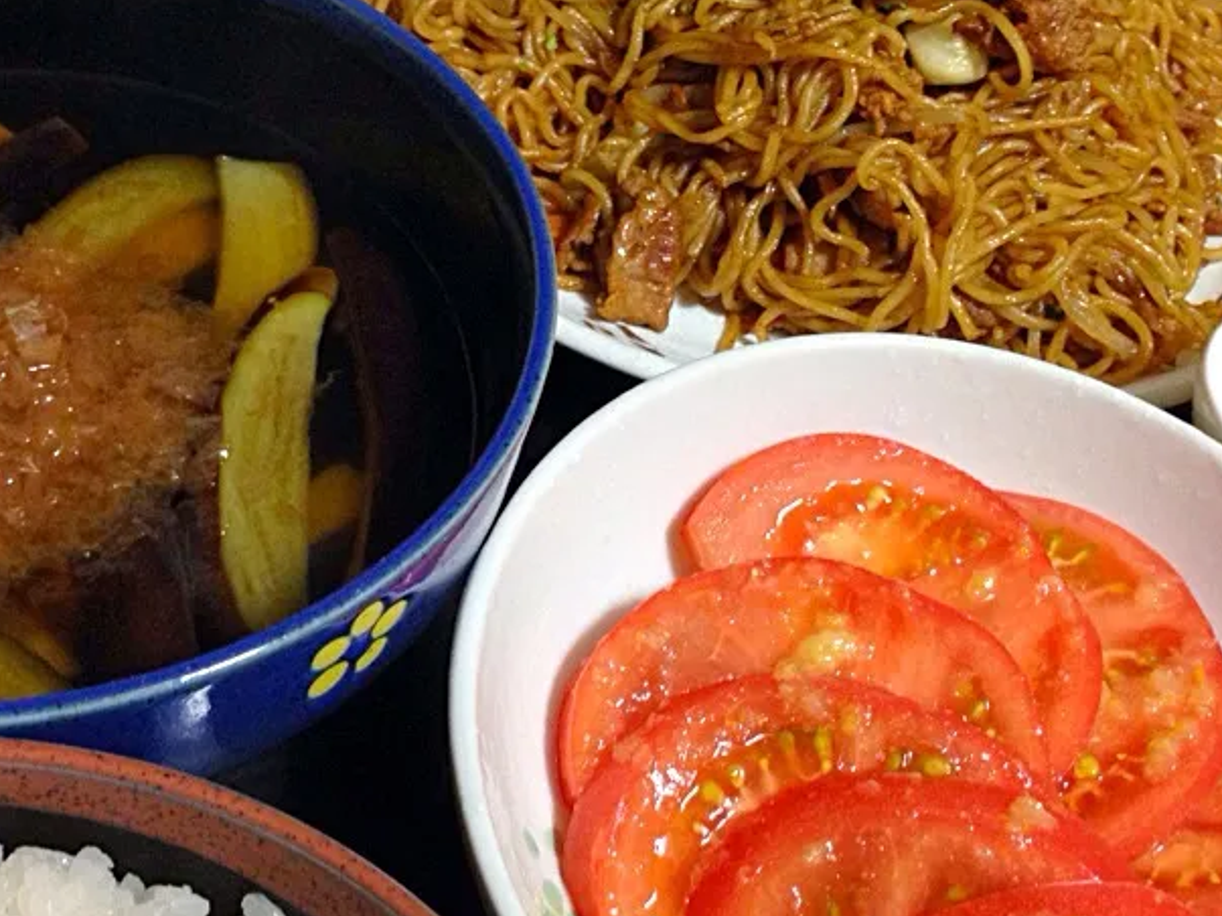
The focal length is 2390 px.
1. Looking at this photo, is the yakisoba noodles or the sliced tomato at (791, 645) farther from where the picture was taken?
yakisoba noodles
